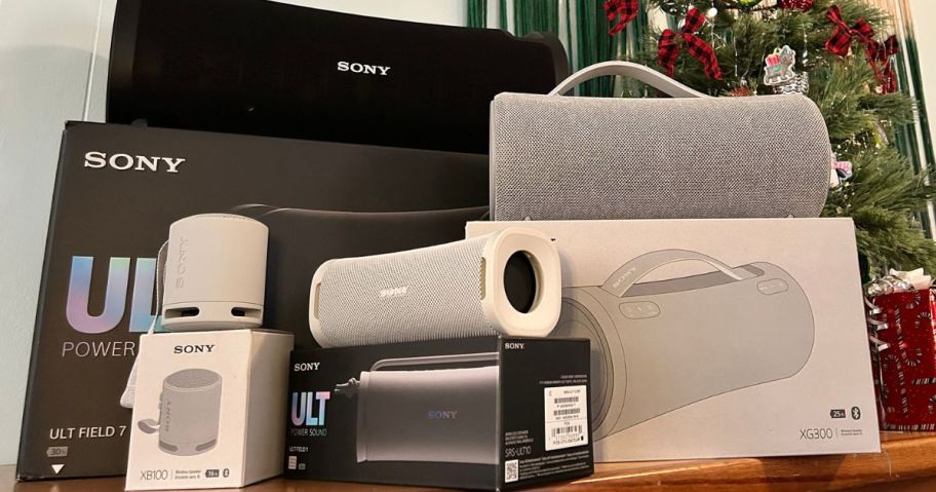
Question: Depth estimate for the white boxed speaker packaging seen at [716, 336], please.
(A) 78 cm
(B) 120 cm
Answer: A

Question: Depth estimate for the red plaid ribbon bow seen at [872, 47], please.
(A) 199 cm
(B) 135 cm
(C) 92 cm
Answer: B

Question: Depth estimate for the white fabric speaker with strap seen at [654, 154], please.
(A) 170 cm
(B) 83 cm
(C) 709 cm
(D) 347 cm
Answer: B

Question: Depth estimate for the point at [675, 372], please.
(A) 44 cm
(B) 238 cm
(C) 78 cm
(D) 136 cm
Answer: C

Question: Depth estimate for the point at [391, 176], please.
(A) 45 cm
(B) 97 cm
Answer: B

